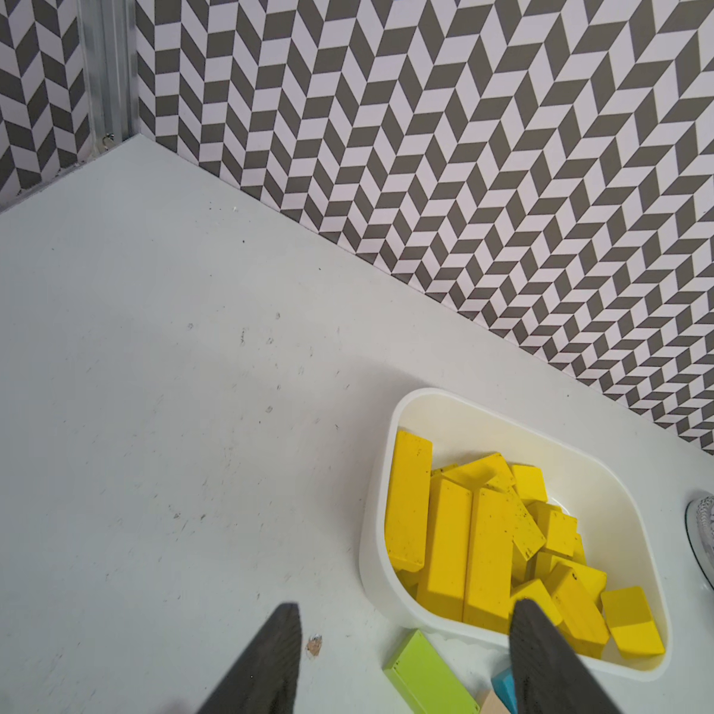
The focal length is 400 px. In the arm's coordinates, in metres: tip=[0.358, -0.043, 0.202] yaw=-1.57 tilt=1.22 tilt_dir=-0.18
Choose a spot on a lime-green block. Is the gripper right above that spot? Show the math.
Lime-green block: at (421, 678)
Where the gripper would land: (240, 687)
Error right in the picture: about 0.111 m
Error up in the picture: about 0.008 m
Picture right, in the arm's axes = (cos(yaw), sin(yaw)) = (cos(-1.57), sin(-1.57)) = (0.001, -1.000)
Picture up, in the arm's axes = (-sin(yaw), cos(yaw)) = (1.000, 0.001)
Move = error right * picture right + error up * picture up = 0.111 * (0.001, -1.000) + 0.008 * (1.000, 0.001) = (0.008, -0.111) m
Target = tip + move = (0.358, -0.043) + (0.008, -0.111) = (0.366, -0.154) m
Distance to move = sqrt(0.008^2 + (-0.111)^2) = 0.111 m
Lined up (within 0.02 m)? 0.111 >= 0.02, so no
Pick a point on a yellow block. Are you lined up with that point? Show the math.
Yellow block: at (628, 613)
Where the gripper would land: (240, 687)
Error right in the picture: about 0.263 m
Error up in the picture: about 0.047 m
Picture right, in the arm's axes = (cos(yaw), sin(yaw)) = (cos(-1.57), sin(-1.57)) = (0.001, -1.000)
Picture up, in the arm's axes = (-sin(yaw), cos(yaw)) = (1.000, 0.001)
Move = error right * picture right + error up * picture up = 0.263 * (0.001, -1.000) + 0.047 * (1.000, 0.001) = (0.047, -0.263) m
Target = tip + move = (0.358, -0.043) + (0.047, -0.263) = (0.405, -0.306) m
Distance to move = sqrt(0.047^2 + (-0.263)^2) = 0.267 m
Lined up (within 0.02 m)? 0.267 >= 0.02, so no
